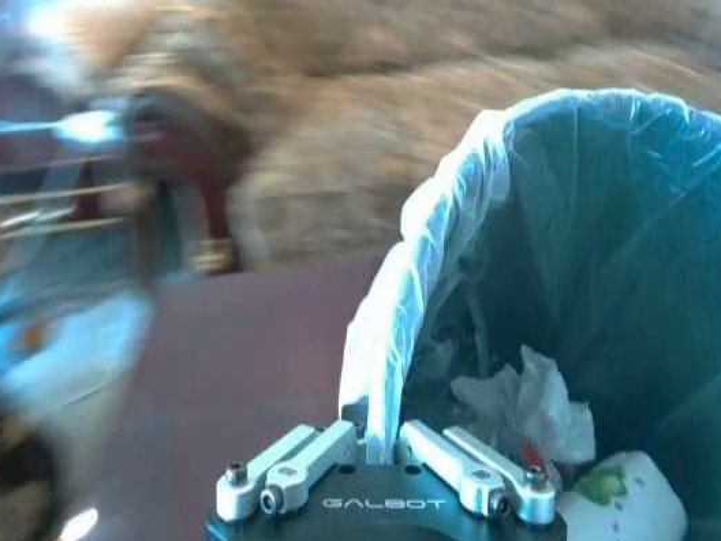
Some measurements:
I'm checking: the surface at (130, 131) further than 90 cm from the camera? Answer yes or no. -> Yes
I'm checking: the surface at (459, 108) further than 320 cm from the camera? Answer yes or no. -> No
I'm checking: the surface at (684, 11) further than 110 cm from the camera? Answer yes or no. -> Yes
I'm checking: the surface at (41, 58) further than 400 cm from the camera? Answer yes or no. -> No
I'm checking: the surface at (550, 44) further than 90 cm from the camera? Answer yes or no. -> Yes
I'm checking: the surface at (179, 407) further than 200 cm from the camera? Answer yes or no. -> No
